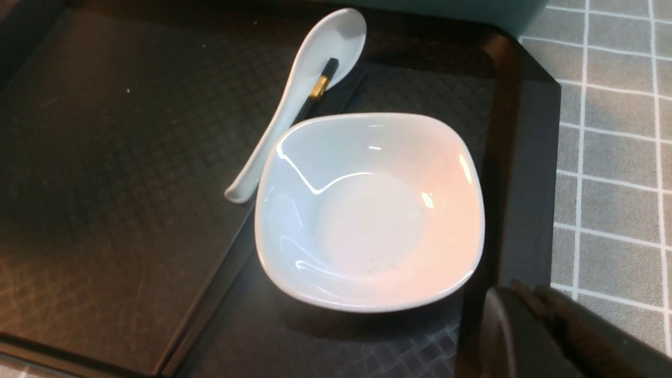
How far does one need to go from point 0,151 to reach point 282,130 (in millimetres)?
198

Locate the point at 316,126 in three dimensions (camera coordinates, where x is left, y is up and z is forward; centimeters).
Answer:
(1.8, 4.4, 29.6)

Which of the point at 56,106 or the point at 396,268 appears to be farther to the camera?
the point at 56,106

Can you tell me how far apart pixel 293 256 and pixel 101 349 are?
11.8 centimetres

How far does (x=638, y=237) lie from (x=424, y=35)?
206mm

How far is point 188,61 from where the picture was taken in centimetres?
37.2

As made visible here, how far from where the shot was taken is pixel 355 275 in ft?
0.893

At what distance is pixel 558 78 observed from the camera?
1.153 ft

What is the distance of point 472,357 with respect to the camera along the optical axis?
24.9 centimetres

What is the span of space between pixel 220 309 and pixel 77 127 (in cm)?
18.0

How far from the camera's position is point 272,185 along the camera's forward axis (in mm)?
281

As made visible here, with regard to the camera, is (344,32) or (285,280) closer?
(285,280)

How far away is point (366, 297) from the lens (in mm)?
246

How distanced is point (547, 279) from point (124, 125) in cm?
29.5

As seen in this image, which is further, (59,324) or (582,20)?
(582,20)

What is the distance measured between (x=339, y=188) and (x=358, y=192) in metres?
0.012

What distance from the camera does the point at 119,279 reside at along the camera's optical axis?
0.285m

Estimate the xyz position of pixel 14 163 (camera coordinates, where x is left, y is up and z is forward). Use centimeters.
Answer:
(22.6, 2.4, 32.7)

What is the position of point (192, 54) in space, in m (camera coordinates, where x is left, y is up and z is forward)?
(0.120, 0.112, 0.375)

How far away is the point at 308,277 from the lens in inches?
10.10

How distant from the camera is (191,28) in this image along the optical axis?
0.390 meters
